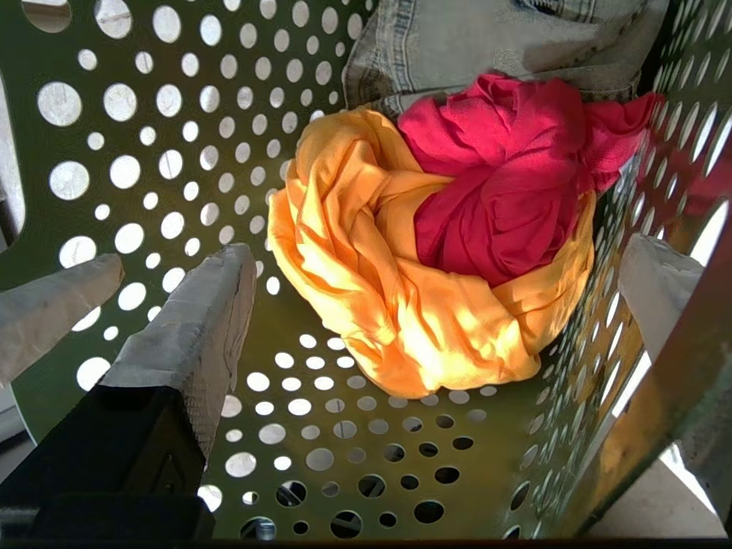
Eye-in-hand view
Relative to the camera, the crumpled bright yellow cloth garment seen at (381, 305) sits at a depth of 33 centimetres.
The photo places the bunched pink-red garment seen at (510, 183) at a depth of 28 centimetres.
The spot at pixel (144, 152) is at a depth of 30 centimetres.
